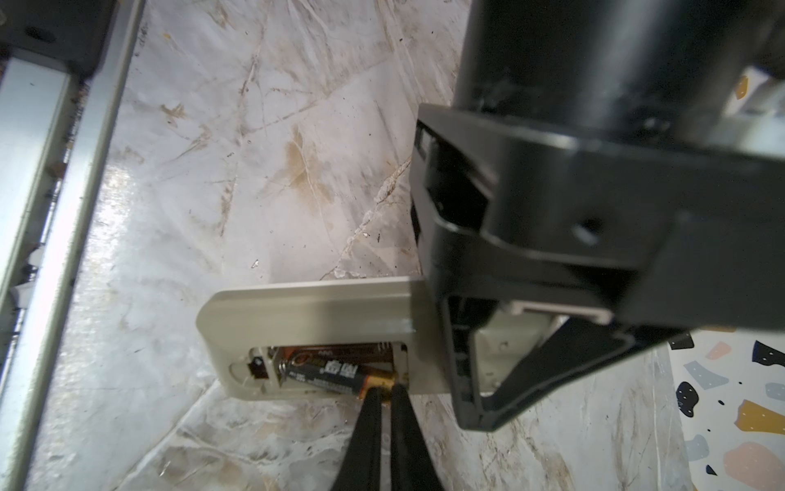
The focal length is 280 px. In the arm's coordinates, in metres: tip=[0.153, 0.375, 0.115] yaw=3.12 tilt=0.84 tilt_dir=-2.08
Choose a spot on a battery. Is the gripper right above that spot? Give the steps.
Battery: at (344, 377)
Going straight down, the gripper lands at: (310, 360)
Gap right in the image ≈ -0.009 m, ignoring height (the point only appears right of the landing spot because of the viewpoint)
Gap up in the image ≈ 0.006 m, ignoring height (the point only appears below the landing spot because of the viewpoint)
Image right, in the arm's axes = (cos(yaw), sin(yaw)) = (cos(3.12), sin(3.12)) = (-1.000, 0.022)
Image up, in the arm's axes = (-sin(yaw), cos(yaw)) = (-0.022, -1.000)
Move = gap right × image right + gap up × image up = -0.009 × (-1.000, 0.022) + 0.006 × (-0.022, -1.000) = (0.009, -0.006) m
New position = tip + move = (0.153, 0.375) + (0.009, -0.006) = (0.162, 0.369) m
Distance to move = √(0.009² + (-0.006)²) = 0.011 m
Lined up (within 0.02 m)? 0.011 < 0.02, so yes
